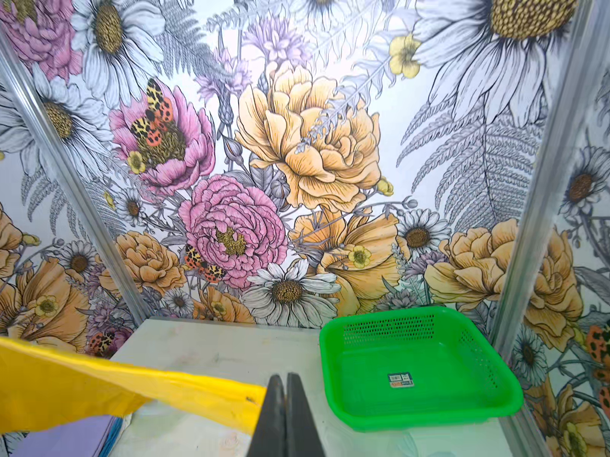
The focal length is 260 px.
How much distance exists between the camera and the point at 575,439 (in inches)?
18.51

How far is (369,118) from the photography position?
55.4 centimetres

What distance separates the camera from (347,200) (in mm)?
637

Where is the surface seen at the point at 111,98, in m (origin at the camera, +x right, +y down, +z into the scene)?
(-0.503, -0.314, 0.639)

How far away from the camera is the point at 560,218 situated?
51.4 centimetres

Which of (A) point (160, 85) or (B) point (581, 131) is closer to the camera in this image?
(B) point (581, 131)

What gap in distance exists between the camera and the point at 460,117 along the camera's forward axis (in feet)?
1.714

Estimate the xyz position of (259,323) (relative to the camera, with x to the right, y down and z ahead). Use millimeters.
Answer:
(-163, 318, 882)

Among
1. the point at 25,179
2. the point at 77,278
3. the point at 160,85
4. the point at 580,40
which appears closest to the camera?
the point at 580,40

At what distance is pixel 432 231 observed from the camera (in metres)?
0.627

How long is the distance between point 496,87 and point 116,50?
80.4cm

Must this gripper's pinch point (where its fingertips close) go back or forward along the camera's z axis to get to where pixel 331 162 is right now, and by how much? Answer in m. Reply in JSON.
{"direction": "forward", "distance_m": 0.515}

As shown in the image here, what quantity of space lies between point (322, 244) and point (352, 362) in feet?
1.023

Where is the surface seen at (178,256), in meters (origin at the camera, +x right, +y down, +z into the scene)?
(-0.428, 0.089, 0.829)

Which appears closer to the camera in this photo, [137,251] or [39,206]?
[39,206]

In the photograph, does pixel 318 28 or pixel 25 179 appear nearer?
pixel 318 28

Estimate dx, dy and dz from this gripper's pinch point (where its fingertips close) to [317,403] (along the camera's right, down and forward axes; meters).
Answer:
(0.037, 0.349, 0.521)

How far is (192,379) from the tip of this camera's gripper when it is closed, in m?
0.062

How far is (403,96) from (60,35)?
80.9cm

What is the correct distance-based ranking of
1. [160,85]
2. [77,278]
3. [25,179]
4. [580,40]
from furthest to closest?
[77,278], [25,179], [160,85], [580,40]

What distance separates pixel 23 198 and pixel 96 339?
46.7 centimetres

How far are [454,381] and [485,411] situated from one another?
148mm

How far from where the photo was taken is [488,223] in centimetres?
59.5

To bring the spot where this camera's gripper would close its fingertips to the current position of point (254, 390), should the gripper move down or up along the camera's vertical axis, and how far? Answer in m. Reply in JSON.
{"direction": "down", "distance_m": 0.020}

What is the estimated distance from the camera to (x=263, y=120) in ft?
1.954

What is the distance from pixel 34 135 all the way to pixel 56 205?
0.189m

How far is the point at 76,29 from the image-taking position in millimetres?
583
